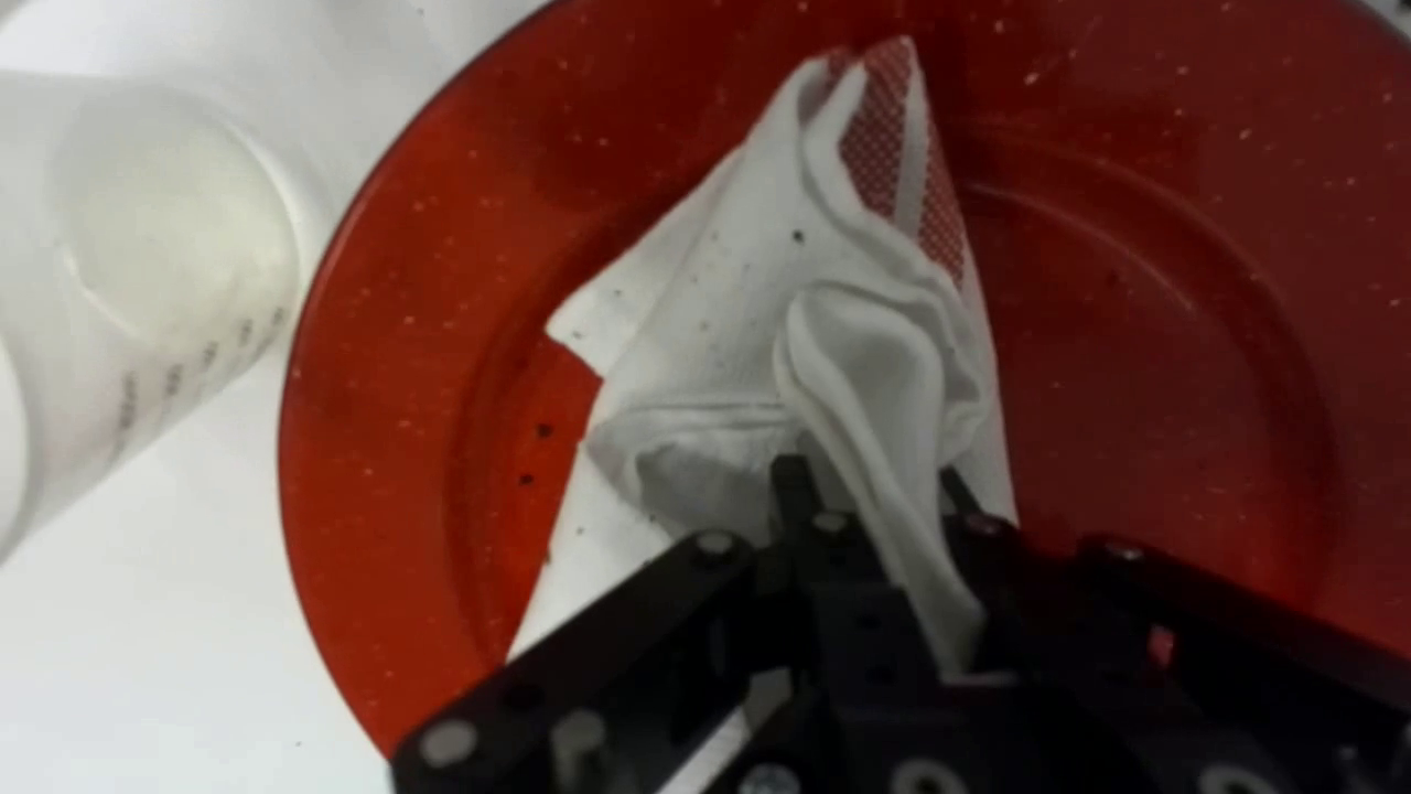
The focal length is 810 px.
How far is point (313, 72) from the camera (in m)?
0.171
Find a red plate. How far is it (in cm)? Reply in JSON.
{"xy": [1177, 133], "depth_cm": 14.3}
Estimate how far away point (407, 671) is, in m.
0.206
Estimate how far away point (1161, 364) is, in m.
0.172
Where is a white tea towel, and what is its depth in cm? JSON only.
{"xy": [781, 323], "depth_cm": 15.2}
